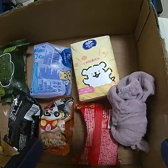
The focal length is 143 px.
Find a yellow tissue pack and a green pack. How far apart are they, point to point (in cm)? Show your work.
Yellow tissue pack: at (94, 68), depth ≈ 19.2 cm
Green pack: at (11, 66), depth ≈ 20.1 cm
Offset in the image plane ≈ 14.1 cm
Depth offset = 20.1 - 19.2 = 0.9 cm
Straight-line distance = √(offset in the image plane² + depth offset²) = √(14.1² + 0.9²) = 14.1 cm
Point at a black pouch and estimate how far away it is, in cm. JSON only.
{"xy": [22, 119], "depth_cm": 20.7}
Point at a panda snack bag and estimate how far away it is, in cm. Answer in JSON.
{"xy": [56, 126], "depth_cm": 19.3}
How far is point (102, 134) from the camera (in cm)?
19.0
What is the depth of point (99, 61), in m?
0.19
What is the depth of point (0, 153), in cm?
23.5
